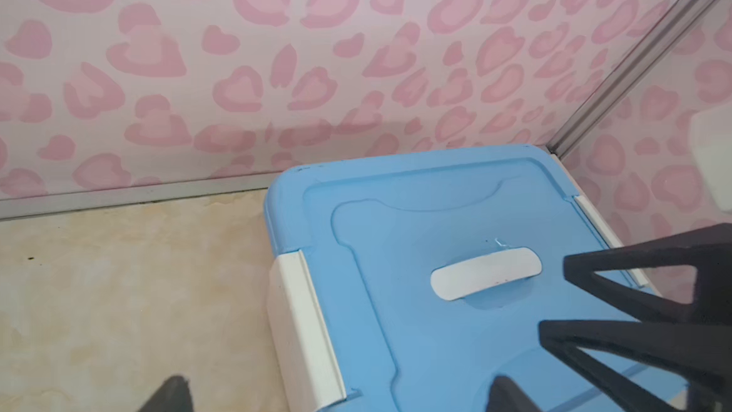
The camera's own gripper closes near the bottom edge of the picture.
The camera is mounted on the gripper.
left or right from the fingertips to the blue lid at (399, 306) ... right
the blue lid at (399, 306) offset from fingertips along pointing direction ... 16.3 cm
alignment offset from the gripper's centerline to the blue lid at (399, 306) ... 4.9 cm to the right / 13.5 cm down
